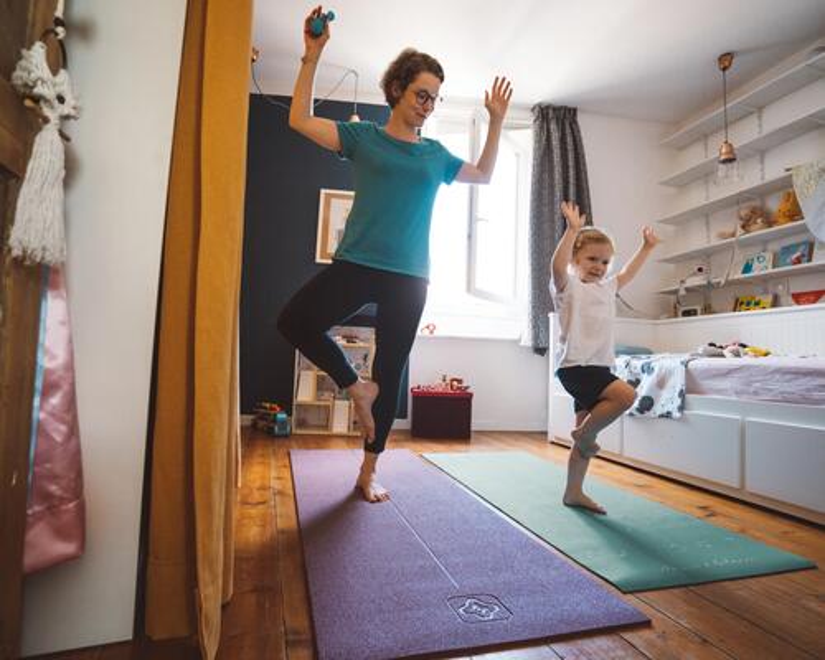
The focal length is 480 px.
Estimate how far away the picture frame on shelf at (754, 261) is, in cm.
310.4
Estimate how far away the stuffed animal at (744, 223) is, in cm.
316.5
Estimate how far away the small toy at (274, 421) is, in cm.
292.8
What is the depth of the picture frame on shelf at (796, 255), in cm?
290.6
